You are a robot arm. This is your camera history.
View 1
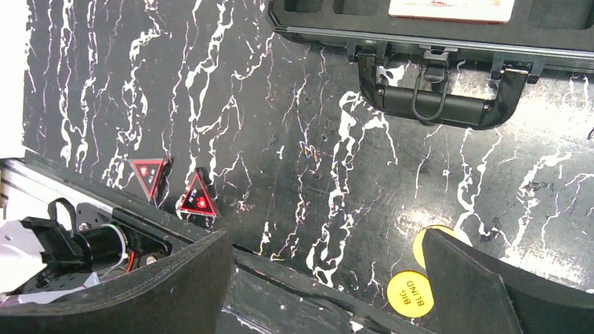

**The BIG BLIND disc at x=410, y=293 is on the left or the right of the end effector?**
Right

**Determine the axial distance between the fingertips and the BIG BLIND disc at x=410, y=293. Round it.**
6 cm

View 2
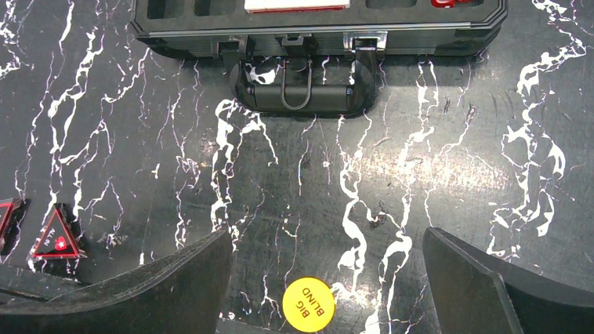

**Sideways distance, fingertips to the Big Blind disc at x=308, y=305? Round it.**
Left 2 cm

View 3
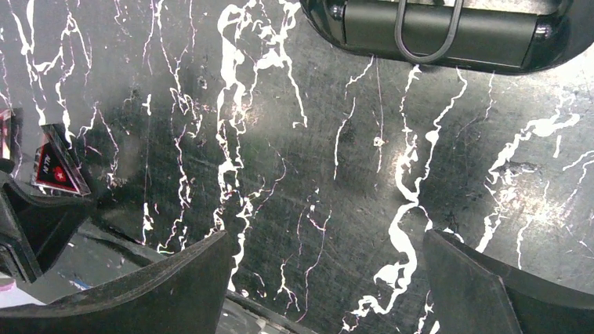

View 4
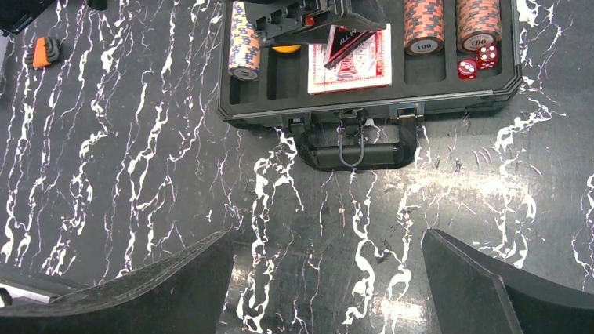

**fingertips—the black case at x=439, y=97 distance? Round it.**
24 cm

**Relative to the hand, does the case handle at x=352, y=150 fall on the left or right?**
Right

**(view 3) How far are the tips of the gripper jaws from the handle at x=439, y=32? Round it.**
11 cm

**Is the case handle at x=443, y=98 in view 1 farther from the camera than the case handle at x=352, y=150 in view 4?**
No

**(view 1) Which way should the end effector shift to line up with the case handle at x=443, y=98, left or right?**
Right

